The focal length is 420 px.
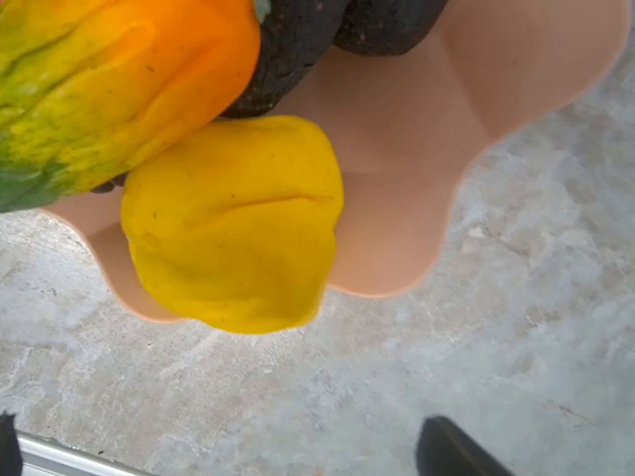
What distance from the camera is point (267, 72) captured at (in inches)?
4.74

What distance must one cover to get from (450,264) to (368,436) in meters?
0.110

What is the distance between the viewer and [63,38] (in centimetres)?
7.7

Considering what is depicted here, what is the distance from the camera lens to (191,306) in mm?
118

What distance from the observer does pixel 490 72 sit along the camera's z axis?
17.2 cm

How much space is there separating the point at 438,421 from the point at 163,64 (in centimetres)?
9.3

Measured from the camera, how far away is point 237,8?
8.8 centimetres

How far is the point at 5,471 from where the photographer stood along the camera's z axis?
78 millimetres

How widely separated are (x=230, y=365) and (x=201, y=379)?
0.020 m

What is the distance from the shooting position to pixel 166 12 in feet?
0.255

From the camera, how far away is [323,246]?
0.392 ft

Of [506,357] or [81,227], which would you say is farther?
[506,357]

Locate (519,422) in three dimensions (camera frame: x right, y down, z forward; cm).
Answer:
(11.1, 9.9, 28.5)

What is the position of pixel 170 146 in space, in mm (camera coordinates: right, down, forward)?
(-42, -24, 109)

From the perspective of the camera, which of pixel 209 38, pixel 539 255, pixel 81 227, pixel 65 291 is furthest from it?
pixel 539 255

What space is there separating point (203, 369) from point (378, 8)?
0.198 metres

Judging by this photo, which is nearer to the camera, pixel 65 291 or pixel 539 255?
pixel 65 291

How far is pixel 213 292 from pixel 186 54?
6.0cm

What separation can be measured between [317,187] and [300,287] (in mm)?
27

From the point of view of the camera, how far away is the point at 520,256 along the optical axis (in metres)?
0.252

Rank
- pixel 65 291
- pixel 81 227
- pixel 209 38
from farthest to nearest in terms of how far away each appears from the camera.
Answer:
pixel 65 291, pixel 81 227, pixel 209 38

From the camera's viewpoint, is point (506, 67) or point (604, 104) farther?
point (604, 104)

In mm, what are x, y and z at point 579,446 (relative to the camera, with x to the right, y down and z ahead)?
(145, 111, 296)
